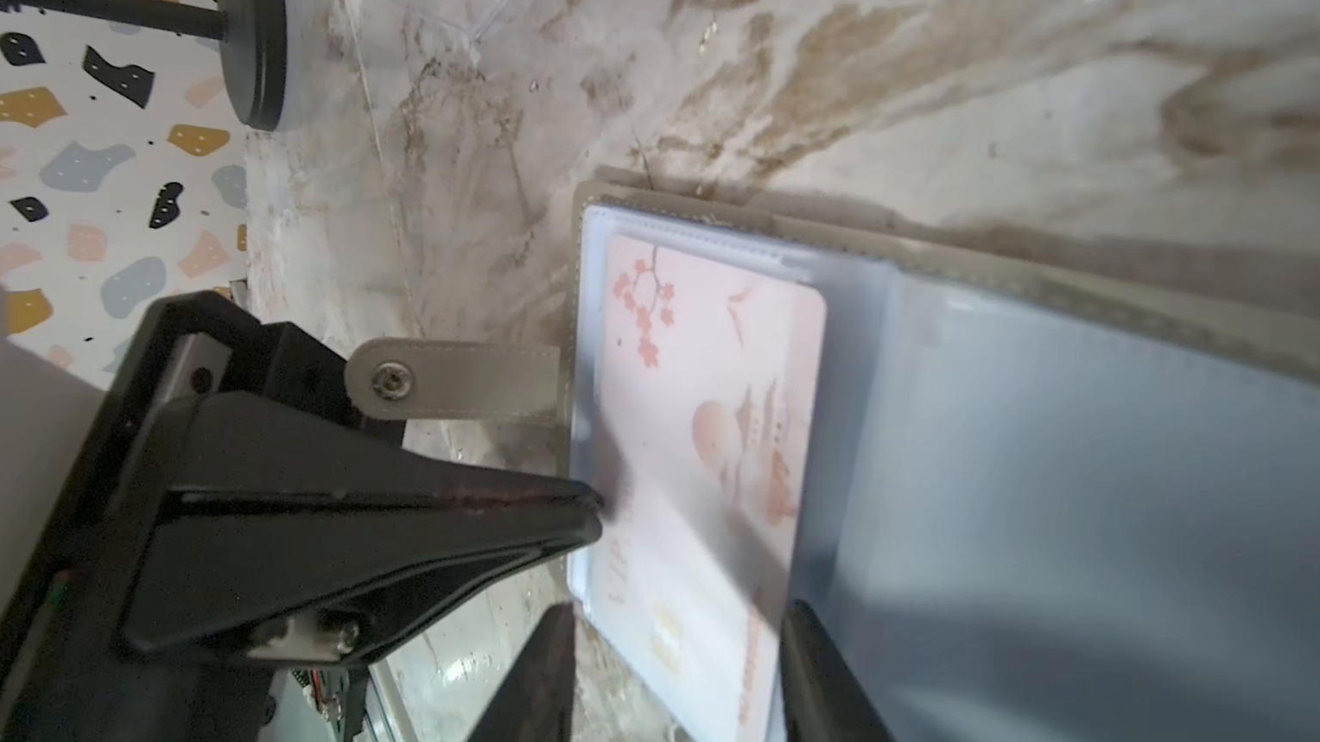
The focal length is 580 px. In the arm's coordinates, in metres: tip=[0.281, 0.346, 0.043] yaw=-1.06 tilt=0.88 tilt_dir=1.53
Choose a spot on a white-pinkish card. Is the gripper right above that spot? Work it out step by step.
White-pinkish card: pixel (709, 357)
Where the gripper would land: (736, 604)
Error right in the picture ≈ -0.003 m
Error up in the picture ≈ 0.041 m
Picture right, in the arm's axes = (cos(yaw), sin(yaw)) = (cos(-1.06), sin(-1.06)) = (0.489, -0.872)
Picture up, in the arm's axes = (-sin(yaw), cos(yaw)) = (0.872, 0.489)
Move = error right × picture right + error up × picture up = -0.003 × (0.489, -0.872) + 0.041 × (0.872, 0.489) = (0.034, 0.023) m
Target = tip + move = (0.281, 0.346) + (0.034, 0.023) = (0.315, 0.369) m
Distance to move = √(0.034² + 0.023²) = 0.041 m
Lined up (within 0.02 m)? 0.041 ≥ 0.02, so no
